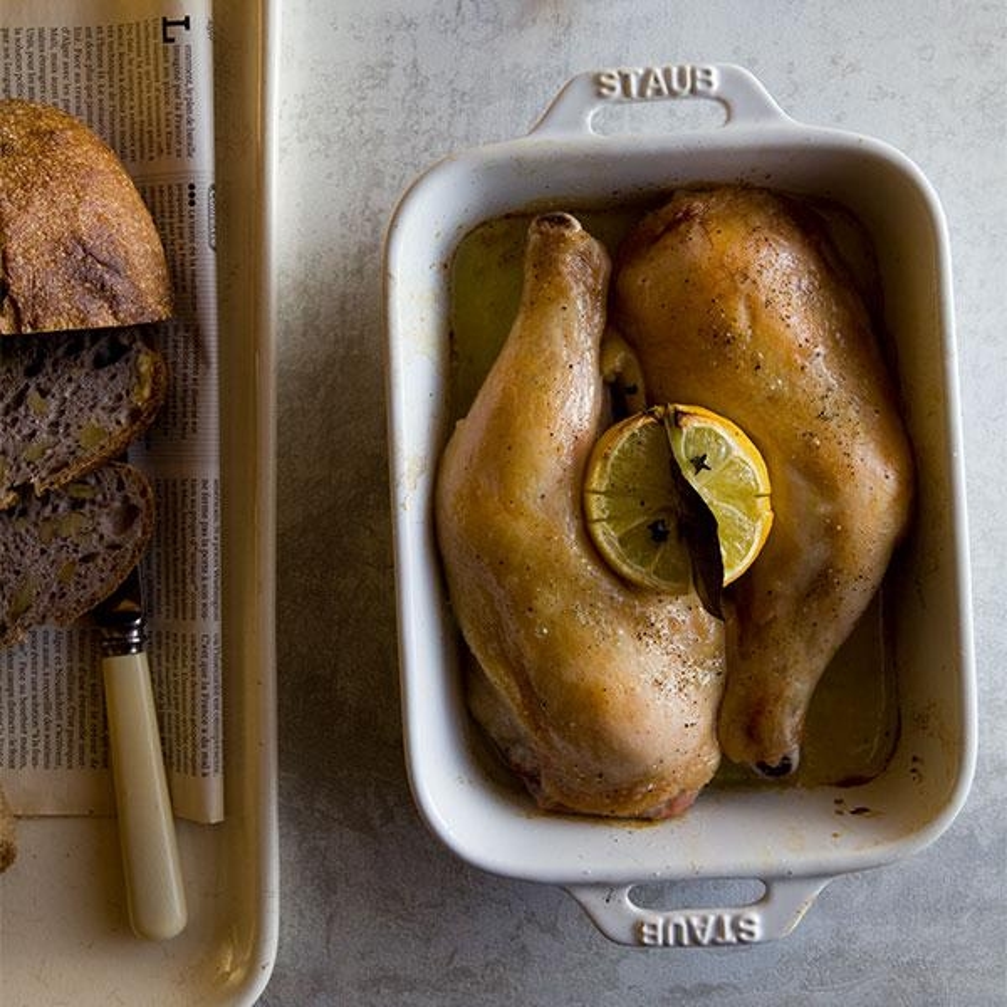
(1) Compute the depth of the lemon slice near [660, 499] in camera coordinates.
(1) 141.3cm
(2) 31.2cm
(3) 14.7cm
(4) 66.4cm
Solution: (4)
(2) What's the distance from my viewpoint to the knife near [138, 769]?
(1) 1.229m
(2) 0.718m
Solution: (2)
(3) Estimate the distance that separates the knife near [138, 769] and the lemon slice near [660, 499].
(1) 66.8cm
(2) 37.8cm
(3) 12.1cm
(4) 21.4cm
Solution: (4)
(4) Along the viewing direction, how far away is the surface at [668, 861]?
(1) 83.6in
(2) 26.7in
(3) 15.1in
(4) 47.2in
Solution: (2)
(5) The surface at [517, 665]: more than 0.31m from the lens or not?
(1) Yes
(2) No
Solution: (1)
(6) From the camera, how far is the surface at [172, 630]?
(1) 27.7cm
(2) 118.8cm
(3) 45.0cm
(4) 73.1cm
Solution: (4)
